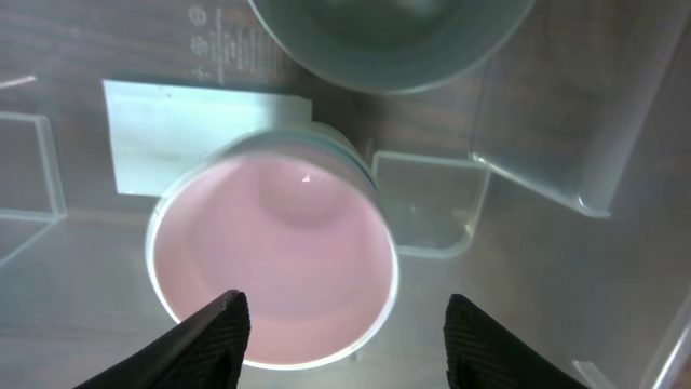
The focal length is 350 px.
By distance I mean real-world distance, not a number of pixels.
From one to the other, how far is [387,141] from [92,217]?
0.672 ft

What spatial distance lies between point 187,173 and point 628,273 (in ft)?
1.071

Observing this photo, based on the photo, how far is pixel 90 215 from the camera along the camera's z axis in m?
0.236

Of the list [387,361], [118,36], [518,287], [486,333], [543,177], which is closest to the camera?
[486,333]

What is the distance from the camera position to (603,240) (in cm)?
25.1

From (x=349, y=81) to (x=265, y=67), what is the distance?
0.262 feet

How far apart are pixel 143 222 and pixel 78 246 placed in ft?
0.174

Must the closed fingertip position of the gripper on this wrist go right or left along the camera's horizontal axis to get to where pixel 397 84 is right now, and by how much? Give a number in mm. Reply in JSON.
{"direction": "right", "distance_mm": 24}

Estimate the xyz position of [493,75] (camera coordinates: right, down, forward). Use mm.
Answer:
(91, -71, 209)

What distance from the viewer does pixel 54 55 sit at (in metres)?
0.200

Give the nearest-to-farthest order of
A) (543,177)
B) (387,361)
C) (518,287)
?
(543,177) < (518,287) < (387,361)

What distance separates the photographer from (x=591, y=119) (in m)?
0.219

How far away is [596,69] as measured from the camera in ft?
0.685

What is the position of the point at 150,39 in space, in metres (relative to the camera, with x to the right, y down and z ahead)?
(-0.109, -0.087, 0.197)

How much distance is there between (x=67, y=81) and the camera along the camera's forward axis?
20.5 centimetres

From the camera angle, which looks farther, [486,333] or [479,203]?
[479,203]

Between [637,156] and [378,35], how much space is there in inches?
7.49

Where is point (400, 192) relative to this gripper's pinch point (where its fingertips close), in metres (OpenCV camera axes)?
(0.039, -0.035, 0.139)

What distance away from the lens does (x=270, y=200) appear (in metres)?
0.223

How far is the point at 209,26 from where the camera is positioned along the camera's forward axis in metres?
0.196

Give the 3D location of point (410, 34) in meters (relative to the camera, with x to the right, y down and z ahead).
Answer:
(0.036, -0.084, 0.185)

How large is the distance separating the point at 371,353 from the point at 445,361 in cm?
6.2

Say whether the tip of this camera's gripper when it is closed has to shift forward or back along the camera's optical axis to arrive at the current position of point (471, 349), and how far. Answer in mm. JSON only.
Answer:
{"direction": "back", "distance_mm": 20}

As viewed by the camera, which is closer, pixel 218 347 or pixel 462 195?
pixel 218 347

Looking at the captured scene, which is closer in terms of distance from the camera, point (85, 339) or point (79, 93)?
point (79, 93)

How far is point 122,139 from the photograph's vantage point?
217 mm

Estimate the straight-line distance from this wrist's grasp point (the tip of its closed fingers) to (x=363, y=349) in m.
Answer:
0.210
